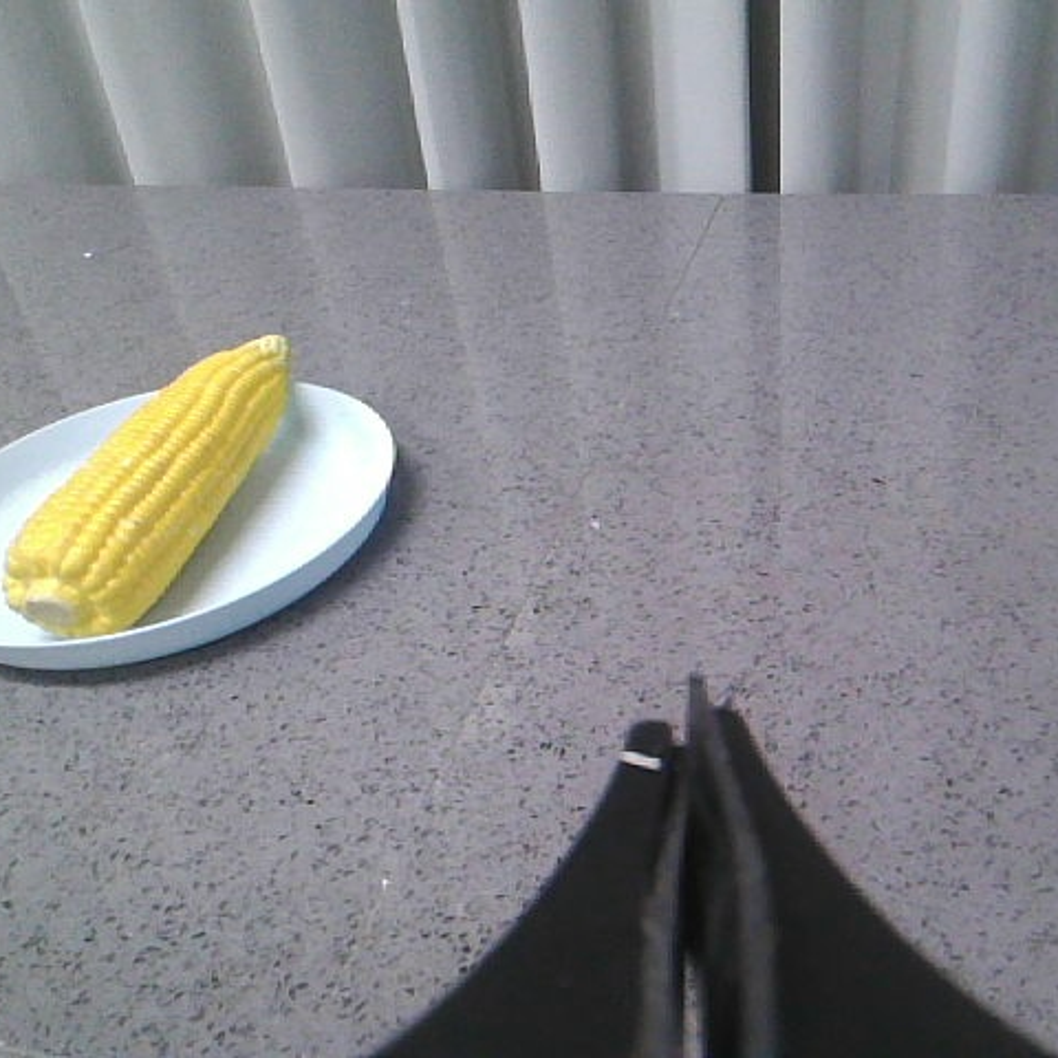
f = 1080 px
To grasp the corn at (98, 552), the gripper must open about 5 cm.
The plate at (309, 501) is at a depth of 45 cm.
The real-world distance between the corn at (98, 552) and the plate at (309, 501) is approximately 10 cm.
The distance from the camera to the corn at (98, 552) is 36 cm.
